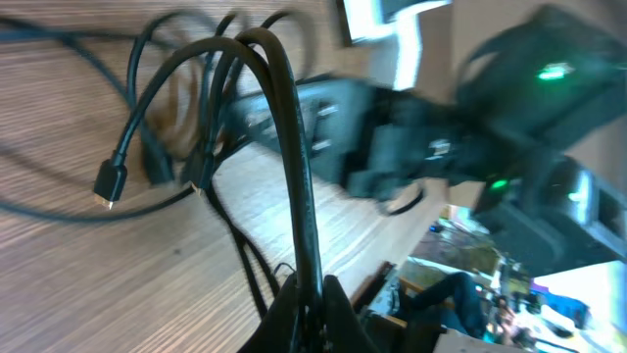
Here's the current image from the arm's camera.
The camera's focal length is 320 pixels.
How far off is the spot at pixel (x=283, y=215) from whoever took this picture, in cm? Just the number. 38.3
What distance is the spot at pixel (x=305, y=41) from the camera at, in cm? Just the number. 37.0
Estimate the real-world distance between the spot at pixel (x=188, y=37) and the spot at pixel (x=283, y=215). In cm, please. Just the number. 21.3
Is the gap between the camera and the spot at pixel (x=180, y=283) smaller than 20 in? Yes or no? yes
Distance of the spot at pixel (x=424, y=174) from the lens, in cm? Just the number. 21.5
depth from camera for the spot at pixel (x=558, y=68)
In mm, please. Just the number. 165
